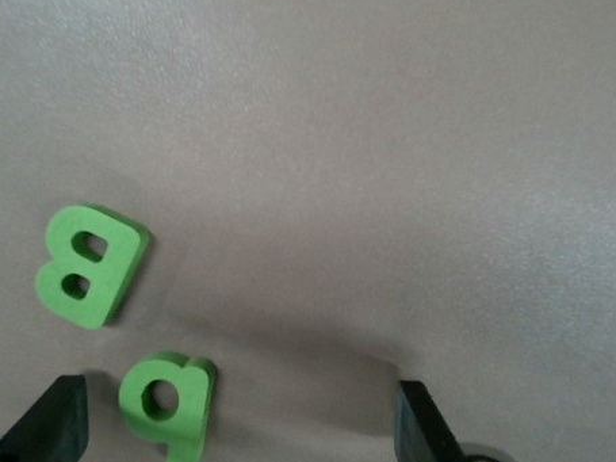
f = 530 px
Prompt: The green letter located at <83, 285> is on the left or the right of the end effector?
A: left B: right
Response: A: left

Prompt: How far up or down in the gripper frame must the TCP shift to be aligned with the green letter located at <83, 285>?
A: 1.6in down B: 1.6in up
Response: B: 1.6in up

